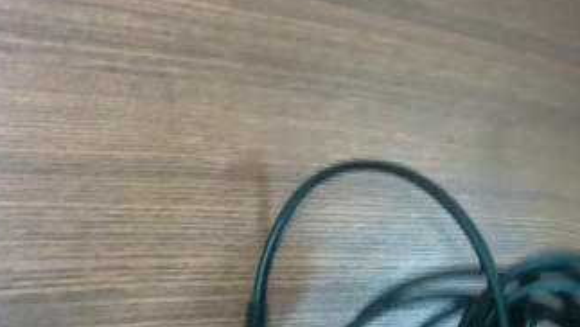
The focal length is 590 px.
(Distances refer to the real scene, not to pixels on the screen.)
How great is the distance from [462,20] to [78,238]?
0.258 meters

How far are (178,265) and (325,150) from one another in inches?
3.92

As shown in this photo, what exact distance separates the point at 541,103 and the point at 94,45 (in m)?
0.281

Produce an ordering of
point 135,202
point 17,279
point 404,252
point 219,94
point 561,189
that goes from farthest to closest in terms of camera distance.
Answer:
point 561,189, point 404,252, point 219,94, point 135,202, point 17,279

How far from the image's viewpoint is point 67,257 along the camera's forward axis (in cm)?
26.5

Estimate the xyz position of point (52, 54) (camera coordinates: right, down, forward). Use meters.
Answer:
(-0.103, -0.047, 0.275)

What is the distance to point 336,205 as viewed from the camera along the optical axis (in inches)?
12.55

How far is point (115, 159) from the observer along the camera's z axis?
0.914ft

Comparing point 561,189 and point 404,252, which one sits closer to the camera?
point 404,252

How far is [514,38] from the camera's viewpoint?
1.263 feet

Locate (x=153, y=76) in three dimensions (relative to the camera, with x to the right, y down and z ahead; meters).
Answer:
(-0.063, -0.040, 0.290)

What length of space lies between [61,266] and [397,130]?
191 millimetres

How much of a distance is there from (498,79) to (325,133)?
0.439 ft

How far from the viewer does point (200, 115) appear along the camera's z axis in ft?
0.973

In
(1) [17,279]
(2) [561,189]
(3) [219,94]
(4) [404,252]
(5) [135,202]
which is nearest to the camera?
(1) [17,279]

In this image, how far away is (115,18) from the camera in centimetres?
28.8

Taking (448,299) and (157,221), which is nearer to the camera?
(157,221)

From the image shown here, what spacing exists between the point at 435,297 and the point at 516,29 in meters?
0.189

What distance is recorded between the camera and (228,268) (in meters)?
0.291

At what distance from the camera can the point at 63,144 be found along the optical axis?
27.1 centimetres

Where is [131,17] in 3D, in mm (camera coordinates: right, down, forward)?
(-73, -67, 291)

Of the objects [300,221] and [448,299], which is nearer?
[300,221]

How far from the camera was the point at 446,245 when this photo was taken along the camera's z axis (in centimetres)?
34.3
